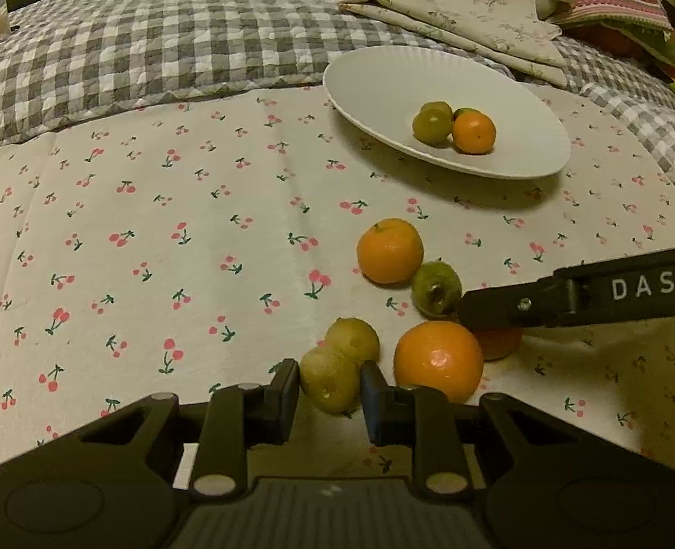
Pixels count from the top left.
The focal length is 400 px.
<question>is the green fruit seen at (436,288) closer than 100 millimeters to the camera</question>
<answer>no</answer>
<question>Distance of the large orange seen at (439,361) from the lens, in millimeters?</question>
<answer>Maybe 148 millimeters.</answer>
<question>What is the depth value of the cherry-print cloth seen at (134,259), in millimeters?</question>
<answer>Somewhere near 211 millimeters.</answer>
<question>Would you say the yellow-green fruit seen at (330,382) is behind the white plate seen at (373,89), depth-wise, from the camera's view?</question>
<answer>no</answer>
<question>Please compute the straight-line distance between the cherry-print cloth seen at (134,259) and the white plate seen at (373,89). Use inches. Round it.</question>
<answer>approx 9 inches</answer>
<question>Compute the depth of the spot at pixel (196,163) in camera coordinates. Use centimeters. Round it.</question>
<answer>26 centimeters.</answer>
